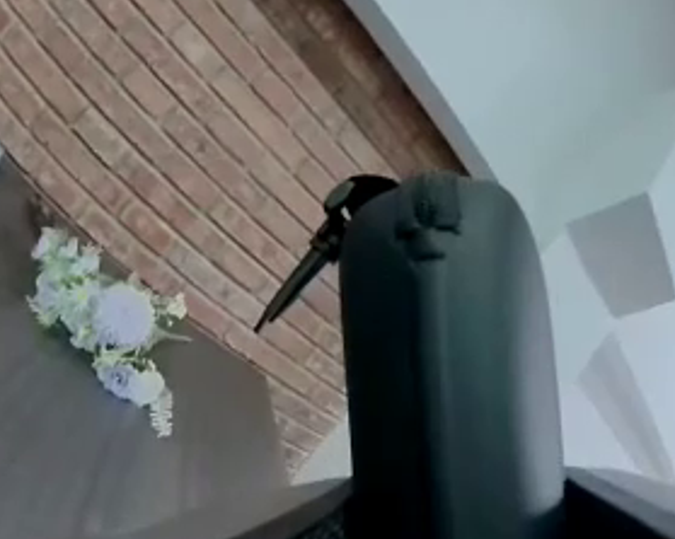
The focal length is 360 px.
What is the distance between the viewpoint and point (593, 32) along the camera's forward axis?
73.6cm

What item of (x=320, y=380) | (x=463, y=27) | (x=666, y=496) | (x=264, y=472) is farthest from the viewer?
(x=320, y=380)

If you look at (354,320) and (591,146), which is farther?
(591,146)

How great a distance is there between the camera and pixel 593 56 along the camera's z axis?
0.75 m

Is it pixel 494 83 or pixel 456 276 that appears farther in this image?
pixel 494 83

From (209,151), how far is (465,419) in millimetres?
748

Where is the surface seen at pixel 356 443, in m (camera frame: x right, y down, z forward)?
(0.003, 0.047, 0.095)

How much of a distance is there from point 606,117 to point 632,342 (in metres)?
0.79

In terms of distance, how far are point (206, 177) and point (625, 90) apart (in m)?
1.13

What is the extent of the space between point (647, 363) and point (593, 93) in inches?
41.75

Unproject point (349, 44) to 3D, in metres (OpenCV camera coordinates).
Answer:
(0.001, -0.479, 0.740)

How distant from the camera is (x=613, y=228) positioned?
70.0 cm

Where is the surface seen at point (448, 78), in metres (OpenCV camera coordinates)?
(0.201, -0.391, 0.673)

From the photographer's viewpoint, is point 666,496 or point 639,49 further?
point 639,49

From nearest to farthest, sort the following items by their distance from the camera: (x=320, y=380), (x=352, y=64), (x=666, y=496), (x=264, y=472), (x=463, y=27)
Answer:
(x=666, y=496) → (x=264, y=472) → (x=463, y=27) → (x=352, y=64) → (x=320, y=380)

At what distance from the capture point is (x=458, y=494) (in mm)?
73

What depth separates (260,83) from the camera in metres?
0.72

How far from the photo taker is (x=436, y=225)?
9.1 cm

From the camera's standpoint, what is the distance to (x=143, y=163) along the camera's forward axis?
692 millimetres

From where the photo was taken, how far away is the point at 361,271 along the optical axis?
4.02 inches

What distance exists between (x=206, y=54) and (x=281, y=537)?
807mm

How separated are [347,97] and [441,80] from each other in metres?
0.20

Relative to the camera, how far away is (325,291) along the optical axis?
83.3cm
